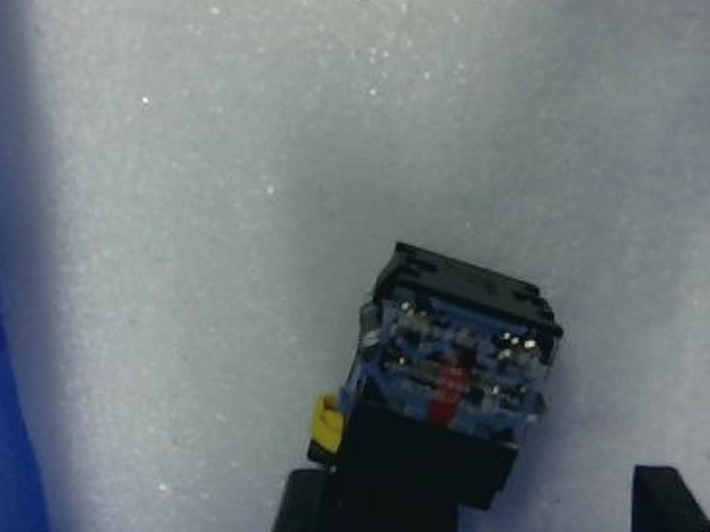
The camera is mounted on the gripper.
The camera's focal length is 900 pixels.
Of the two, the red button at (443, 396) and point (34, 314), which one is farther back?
point (34, 314)
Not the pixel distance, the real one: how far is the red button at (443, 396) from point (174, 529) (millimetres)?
~78mm
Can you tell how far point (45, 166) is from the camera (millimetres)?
~189mm
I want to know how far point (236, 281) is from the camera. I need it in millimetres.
~194mm
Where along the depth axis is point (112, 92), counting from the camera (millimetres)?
~184mm
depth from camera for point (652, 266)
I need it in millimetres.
~188mm
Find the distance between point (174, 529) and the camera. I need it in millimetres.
~212mm
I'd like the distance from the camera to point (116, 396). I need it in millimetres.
~204mm
